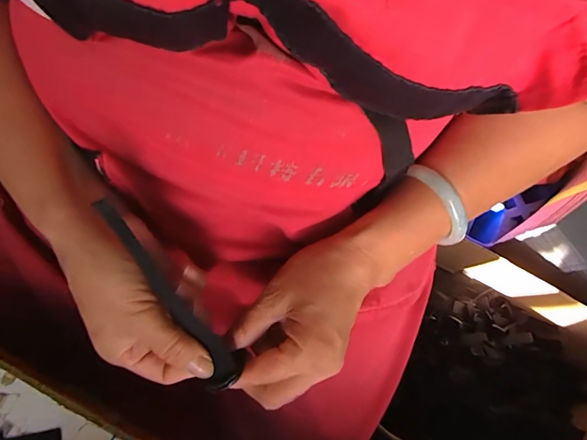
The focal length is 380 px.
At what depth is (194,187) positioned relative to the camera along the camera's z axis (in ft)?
0.832

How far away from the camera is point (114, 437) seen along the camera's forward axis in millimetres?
269

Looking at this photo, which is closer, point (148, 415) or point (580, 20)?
point (580, 20)

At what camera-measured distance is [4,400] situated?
268mm

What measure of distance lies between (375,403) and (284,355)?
169 millimetres

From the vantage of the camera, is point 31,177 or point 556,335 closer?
point 31,177

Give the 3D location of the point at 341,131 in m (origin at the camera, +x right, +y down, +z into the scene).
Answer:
(0.029, -0.053, 0.232)

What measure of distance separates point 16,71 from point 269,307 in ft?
0.778

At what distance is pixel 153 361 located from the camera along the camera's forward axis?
0.255 metres

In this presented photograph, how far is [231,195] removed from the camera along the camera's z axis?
25.9 centimetres

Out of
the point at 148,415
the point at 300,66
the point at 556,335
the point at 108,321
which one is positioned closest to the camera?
the point at 300,66

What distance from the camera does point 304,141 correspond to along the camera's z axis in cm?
23.2

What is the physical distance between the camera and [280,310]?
0.255m

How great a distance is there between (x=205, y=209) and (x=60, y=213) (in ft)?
0.293

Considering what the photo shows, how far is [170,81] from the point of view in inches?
8.16

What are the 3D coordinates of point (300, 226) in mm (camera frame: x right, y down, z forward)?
(5, 5, 279)

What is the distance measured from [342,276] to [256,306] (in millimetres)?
63

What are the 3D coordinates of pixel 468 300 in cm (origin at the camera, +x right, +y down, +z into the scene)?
(35.6, 16.4, 79.6)

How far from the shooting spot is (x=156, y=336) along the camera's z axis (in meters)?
0.230

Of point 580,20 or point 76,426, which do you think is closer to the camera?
point 580,20

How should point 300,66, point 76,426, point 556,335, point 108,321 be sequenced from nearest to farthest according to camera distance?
point 300,66
point 108,321
point 76,426
point 556,335

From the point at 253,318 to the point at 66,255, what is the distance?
0.123 metres

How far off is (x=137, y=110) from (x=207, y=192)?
6.7 cm
